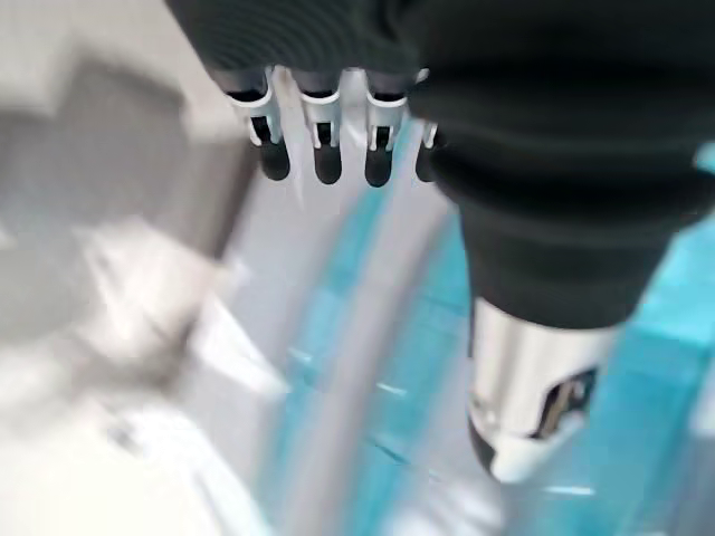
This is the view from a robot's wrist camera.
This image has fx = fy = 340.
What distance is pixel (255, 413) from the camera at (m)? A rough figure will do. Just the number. 0.33
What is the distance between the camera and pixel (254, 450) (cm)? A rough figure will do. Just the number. 32
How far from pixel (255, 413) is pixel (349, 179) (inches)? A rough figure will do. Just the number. 10
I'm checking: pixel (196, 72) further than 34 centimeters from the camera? Yes.
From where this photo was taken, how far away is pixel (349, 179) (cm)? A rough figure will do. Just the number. 34
